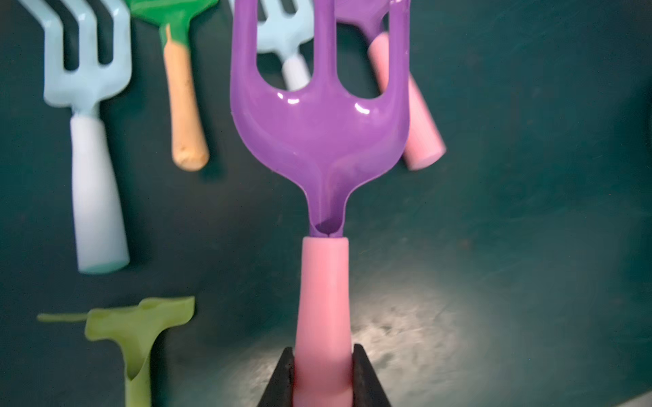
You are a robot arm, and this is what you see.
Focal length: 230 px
What's the span of the pale handle seen at (100, 238) along its longest direction, in cm? Round it. 11 centimetres
